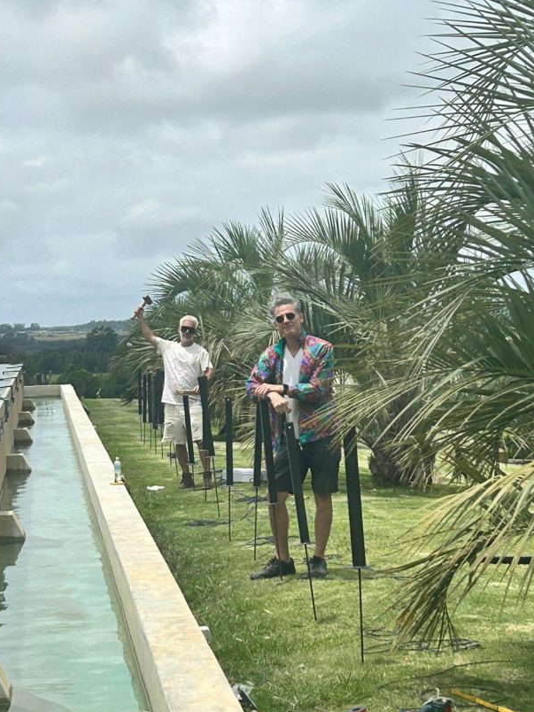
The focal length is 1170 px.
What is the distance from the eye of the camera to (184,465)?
39.3ft

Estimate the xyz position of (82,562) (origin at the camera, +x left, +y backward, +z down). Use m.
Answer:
(1.34, -8.56, 1.50)

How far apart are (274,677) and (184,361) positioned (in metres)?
6.85

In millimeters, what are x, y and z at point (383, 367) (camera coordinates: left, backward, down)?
(-520, -5211, 49)

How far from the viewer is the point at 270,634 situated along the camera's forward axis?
19.1 ft

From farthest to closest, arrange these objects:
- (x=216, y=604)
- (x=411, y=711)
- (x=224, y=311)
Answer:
(x=224, y=311) → (x=216, y=604) → (x=411, y=711)

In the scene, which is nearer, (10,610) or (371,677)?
(371,677)

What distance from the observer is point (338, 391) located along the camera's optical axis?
5.67 m

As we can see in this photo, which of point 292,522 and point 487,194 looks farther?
point 292,522

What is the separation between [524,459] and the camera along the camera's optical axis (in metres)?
5.16

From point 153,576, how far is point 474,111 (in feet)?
9.29

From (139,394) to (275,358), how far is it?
14.4 m

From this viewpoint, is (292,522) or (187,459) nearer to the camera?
(292,522)

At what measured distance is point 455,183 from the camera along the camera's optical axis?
16.0 ft

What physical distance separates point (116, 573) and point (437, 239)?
325 centimetres

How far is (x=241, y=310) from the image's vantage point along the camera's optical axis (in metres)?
18.1

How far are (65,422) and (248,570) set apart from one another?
15615mm

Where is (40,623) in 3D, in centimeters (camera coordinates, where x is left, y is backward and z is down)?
(128, -664, 151)

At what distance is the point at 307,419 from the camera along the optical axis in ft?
22.8

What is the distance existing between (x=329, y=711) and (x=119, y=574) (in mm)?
2437

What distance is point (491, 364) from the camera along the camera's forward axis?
449 centimetres

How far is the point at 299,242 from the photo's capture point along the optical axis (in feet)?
44.0

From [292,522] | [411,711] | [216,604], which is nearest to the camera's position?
[411,711]
